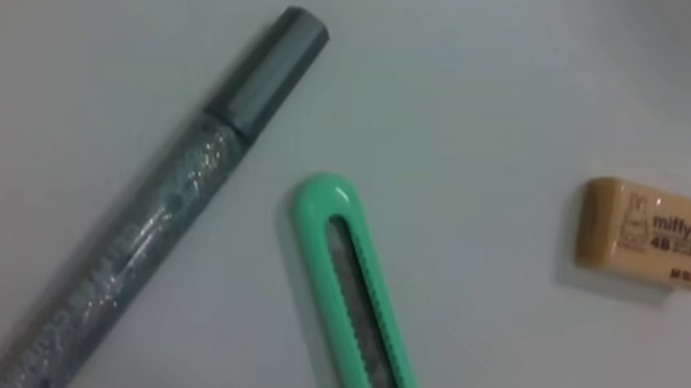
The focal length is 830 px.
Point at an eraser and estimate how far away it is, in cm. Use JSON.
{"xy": [642, 233], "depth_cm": 20.9}
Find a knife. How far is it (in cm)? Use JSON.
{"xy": [365, 312], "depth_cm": 19.4}
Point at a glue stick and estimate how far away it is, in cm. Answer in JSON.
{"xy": [142, 244], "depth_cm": 17.4}
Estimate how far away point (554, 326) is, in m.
0.211
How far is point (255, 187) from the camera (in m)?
0.196
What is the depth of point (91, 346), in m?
0.171
